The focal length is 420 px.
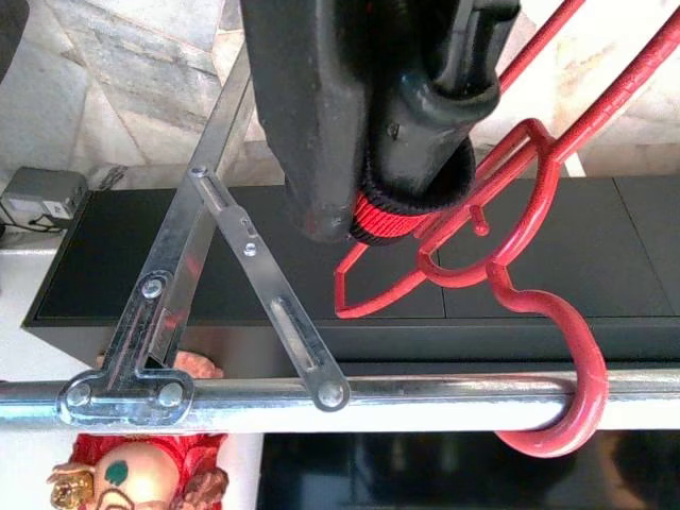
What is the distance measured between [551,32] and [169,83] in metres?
0.92

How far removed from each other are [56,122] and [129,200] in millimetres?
346

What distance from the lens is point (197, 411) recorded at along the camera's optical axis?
16.6cm

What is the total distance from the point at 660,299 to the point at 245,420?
2.534 ft

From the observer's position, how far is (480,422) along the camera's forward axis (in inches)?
5.82

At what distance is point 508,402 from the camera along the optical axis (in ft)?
0.48

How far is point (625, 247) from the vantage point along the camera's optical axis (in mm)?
750

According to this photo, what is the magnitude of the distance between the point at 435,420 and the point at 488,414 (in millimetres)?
18

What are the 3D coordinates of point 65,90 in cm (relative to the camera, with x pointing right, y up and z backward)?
(-62.3, 39.3, -95.4)

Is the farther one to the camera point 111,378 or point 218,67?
point 218,67

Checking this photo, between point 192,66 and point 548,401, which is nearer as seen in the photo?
point 548,401

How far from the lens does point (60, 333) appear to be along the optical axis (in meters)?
0.76

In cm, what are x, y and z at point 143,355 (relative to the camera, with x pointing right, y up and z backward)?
(-8.4, -4.0, -18.2)

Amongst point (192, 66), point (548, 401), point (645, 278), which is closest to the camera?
point (548, 401)

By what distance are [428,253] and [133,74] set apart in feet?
3.10

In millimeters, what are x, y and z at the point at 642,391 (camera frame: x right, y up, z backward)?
(104, -44, -145)

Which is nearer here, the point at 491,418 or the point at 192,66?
the point at 491,418

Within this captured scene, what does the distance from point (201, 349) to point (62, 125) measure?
2.268ft

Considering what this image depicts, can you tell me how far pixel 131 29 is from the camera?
0.84m

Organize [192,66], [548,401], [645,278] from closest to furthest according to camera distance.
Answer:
[548,401] → [645,278] → [192,66]

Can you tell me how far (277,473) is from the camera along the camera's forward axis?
2.715 ft

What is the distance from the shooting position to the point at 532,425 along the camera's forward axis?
14.6 centimetres

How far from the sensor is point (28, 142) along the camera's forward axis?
1078 millimetres
